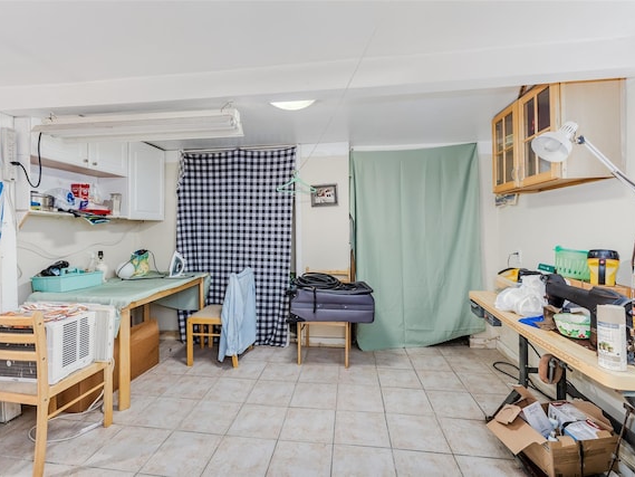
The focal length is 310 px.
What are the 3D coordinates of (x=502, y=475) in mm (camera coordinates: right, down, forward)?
(910, 1164, 1528)

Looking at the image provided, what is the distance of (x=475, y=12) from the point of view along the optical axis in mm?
1259

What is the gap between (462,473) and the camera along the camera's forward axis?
1.54m

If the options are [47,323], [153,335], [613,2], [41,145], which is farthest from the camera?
[153,335]

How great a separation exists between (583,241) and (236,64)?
7.68 ft

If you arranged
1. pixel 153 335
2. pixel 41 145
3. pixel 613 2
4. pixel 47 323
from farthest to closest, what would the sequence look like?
1. pixel 153 335
2. pixel 41 145
3. pixel 47 323
4. pixel 613 2

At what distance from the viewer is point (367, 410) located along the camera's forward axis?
2.06m

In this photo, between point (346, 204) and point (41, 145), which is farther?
point (346, 204)

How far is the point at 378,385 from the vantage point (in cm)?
238

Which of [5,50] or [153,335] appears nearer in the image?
[5,50]

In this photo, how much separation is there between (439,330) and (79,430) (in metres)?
2.95

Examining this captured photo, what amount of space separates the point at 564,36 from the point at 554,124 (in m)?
0.44

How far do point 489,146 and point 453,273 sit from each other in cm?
131

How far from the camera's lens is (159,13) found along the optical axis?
1.22 meters

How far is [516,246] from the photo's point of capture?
2794 mm

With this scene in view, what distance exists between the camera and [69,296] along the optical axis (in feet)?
6.76

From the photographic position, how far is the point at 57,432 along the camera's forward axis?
1780mm

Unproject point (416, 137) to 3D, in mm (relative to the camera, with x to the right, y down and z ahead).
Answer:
(948, -963, 2950)

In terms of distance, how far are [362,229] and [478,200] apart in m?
1.17

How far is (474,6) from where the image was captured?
1220 millimetres

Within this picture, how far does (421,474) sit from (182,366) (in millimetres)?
2055

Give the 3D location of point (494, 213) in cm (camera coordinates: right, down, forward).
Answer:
(179, -25, 314)

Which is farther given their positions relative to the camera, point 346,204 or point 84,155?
point 346,204
